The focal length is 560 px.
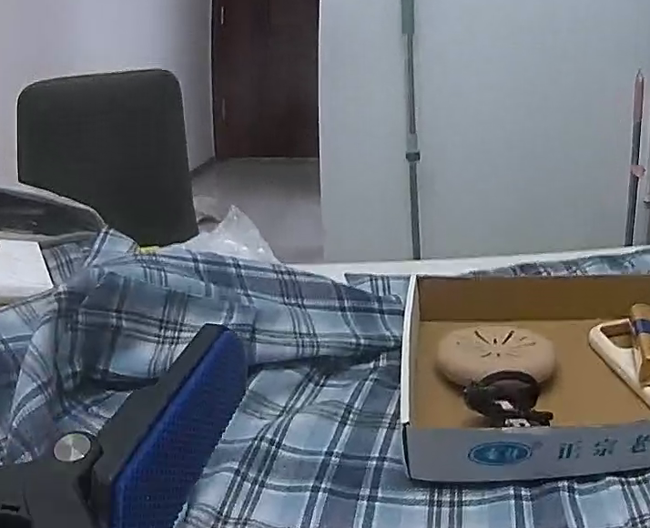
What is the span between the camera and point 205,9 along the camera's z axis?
3.795 metres

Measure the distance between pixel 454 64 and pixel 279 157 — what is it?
2.938 metres

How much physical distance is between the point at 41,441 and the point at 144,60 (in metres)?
3.128

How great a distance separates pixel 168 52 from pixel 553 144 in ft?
8.871

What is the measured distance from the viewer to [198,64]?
12.450 feet

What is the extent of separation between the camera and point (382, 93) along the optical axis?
4.641 ft

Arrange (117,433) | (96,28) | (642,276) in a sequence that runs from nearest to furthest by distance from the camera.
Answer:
(117,433) < (642,276) < (96,28)

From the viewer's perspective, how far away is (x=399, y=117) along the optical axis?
4.696 ft

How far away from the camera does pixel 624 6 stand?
4.015ft

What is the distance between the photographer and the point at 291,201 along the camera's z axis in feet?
10.918

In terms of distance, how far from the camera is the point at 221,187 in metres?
3.584

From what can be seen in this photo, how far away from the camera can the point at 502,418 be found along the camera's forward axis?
0.299 metres

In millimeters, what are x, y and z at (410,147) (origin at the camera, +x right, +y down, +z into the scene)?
(222, -307, 1438)

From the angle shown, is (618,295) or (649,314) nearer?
(649,314)

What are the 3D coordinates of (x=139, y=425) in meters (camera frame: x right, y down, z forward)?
(-0.032, 0.027, 0.087)

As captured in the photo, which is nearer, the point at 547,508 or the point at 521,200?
the point at 547,508

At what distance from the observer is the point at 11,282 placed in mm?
404

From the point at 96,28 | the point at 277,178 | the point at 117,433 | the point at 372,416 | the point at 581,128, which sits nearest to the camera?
the point at 117,433

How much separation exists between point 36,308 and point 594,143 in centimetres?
143.6

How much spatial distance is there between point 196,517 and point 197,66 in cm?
390.8

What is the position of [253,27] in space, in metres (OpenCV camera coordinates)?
(-0.592, -1.692, 3.863)

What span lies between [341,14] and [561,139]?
687 mm

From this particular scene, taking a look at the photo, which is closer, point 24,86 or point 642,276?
point 642,276
